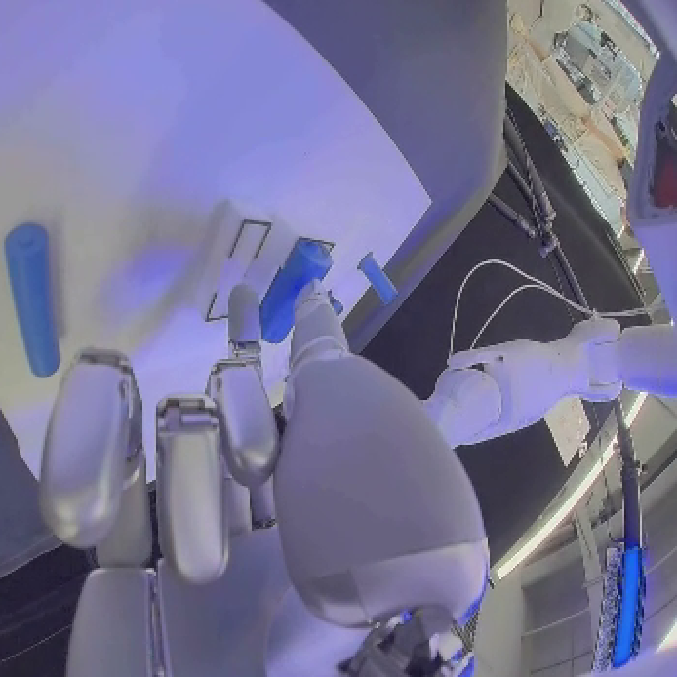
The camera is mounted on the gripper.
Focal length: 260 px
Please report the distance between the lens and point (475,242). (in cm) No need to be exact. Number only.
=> 67
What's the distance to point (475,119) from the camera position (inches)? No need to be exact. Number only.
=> 9
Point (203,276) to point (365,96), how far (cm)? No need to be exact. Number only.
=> 12
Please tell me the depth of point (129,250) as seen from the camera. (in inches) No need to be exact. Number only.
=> 3
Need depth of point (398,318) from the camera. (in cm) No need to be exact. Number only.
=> 82
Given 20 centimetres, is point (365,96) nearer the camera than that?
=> yes
